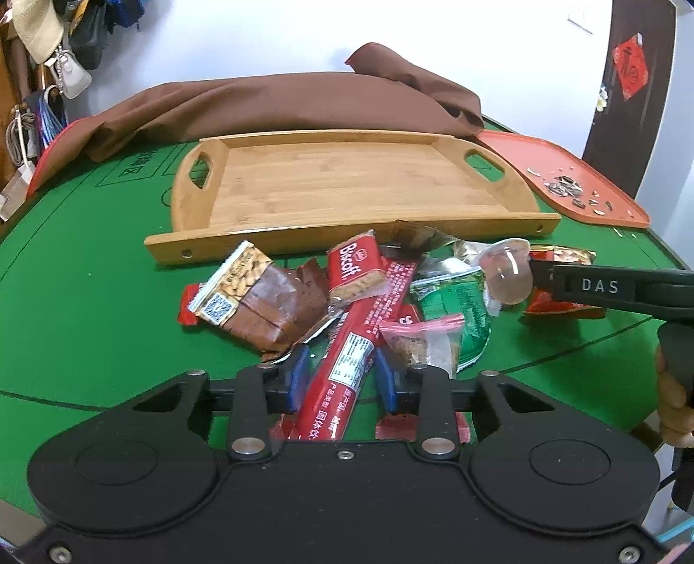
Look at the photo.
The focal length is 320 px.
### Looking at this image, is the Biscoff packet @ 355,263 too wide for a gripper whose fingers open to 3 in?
No

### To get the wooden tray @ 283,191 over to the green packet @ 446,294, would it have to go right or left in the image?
Right

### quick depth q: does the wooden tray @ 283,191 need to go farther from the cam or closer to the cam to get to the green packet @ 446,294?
Closer

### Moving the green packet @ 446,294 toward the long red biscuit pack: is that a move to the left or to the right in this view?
Left

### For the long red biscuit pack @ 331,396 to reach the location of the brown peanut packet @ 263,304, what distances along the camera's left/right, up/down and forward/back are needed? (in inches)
Left 1.6 in, up 1.4 in, forward 1.8 in

